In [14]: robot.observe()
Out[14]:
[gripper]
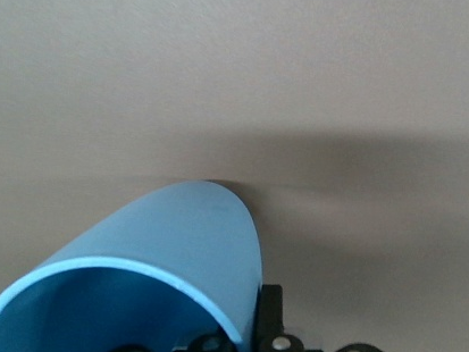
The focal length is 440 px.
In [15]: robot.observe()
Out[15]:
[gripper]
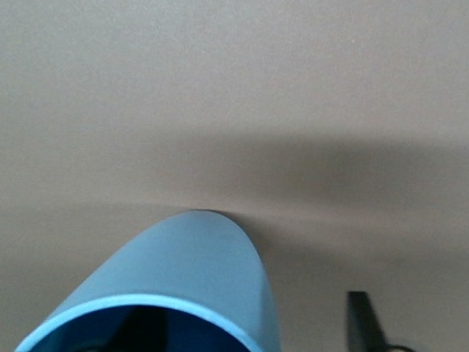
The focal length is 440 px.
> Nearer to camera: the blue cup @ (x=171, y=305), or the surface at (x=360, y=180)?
Going with the blue cup @ (x=171, y=305).
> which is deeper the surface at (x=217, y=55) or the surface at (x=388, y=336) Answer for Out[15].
The surface at (x=388, y=336) sits farther back.
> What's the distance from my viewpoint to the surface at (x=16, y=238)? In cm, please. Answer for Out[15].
23.3 cm.
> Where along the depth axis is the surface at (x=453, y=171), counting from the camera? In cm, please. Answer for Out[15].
Somewhere near 20.6 cm.
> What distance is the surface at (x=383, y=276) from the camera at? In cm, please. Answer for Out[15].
The camera is 22.4 cm from the surface at (x=383, y=276).
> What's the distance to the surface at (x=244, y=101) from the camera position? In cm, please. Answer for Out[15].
About 20.6 cm from the camera.
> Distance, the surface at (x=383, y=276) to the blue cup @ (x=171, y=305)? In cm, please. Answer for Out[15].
Straight line: 14.3 cm.
